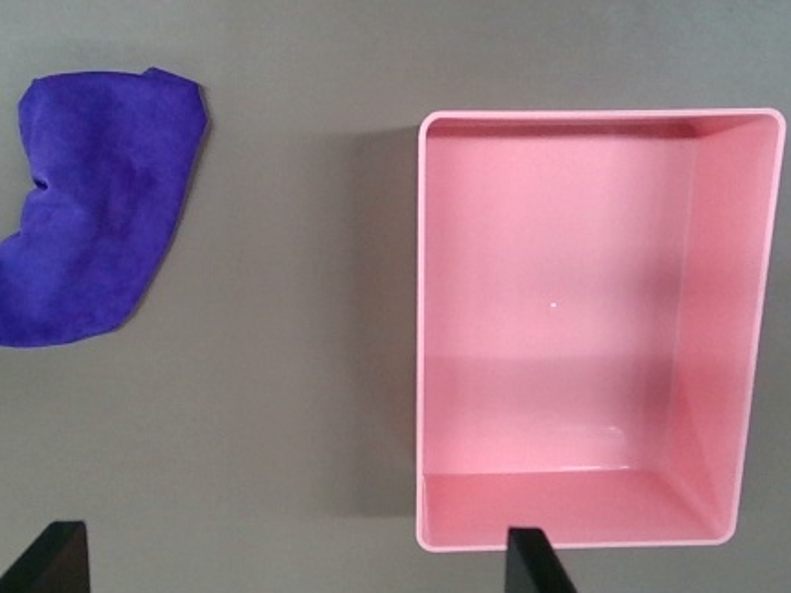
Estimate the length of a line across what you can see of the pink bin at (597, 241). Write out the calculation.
Real size: about 24.9 cm
Edges: (419, 329), (758, 329)
Size in the image = 758 - 419 = 339 px
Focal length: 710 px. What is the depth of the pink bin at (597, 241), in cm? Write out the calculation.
Distance from the camera = focal length * real size / size in the image = 710 * 24.9 / 339 = 52.2 cm
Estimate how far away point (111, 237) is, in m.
0.559
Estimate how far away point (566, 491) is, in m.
0.594
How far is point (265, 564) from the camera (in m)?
0.645
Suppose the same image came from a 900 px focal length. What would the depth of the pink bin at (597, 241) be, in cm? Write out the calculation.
Distance from the camera = focal length * real size / size in the image = 900 * 24.9 / 339 = 66.1 cm
